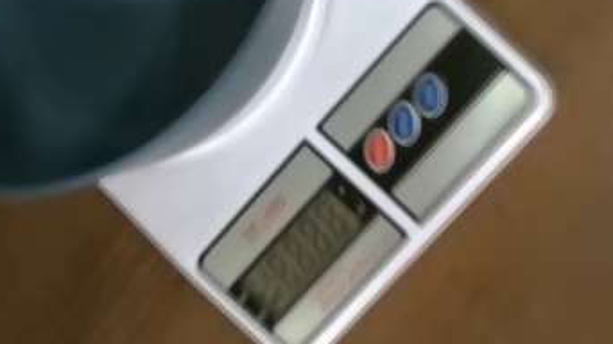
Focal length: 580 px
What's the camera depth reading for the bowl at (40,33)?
245 millimetres.
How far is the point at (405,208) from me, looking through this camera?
223 millimetres.
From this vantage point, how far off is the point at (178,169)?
243 millimetres.
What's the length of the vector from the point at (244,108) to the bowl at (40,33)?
89 millimetres.
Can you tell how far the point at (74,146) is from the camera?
223 millimetres.
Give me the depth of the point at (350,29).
227 millimetres.
